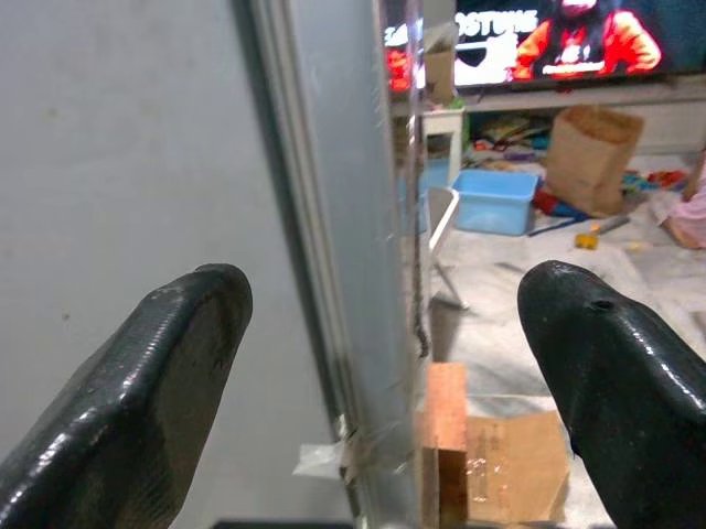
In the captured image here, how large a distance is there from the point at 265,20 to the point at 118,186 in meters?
0.094

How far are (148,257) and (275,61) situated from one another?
4.33 inches

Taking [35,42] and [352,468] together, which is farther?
[352,468]

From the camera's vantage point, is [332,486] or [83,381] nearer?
[83,381]

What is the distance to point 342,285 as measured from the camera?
204mm

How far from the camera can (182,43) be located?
15.0 centimetres

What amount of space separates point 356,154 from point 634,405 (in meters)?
0.126

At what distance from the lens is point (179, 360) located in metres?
0.066

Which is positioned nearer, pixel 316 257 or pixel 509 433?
pixel 316 257

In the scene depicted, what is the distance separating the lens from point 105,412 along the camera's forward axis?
0.056m

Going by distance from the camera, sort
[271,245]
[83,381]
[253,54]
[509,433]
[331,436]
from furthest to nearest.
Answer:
[509,433] → [331,436] → [271,245] → [253,54] → [83,381]

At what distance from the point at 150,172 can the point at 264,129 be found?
5.3cm

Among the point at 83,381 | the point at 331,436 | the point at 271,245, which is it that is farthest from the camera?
the point at 331,436

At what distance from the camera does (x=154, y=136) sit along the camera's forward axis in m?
0.171

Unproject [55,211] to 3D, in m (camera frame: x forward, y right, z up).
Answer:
(0.201, -0.134, 0.024)

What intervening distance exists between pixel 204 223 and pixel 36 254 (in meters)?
0.097

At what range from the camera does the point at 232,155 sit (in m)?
0.170

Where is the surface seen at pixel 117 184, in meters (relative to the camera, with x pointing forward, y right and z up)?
(0.187, -0.099, 0.033)

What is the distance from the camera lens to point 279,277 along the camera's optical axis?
0.202 m

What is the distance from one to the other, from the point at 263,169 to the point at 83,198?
0.283ft

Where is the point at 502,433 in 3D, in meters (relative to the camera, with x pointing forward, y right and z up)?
(1.011, 0.330, -0.382)

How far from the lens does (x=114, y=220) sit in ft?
0.653

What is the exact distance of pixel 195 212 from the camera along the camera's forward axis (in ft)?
0.615
